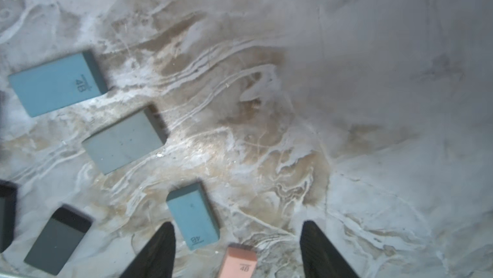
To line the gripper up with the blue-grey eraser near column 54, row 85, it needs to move eleven centimetres left.
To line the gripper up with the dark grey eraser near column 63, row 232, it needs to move twelve centimetres left.
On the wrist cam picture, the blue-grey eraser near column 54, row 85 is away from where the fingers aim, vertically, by four centimetres up.
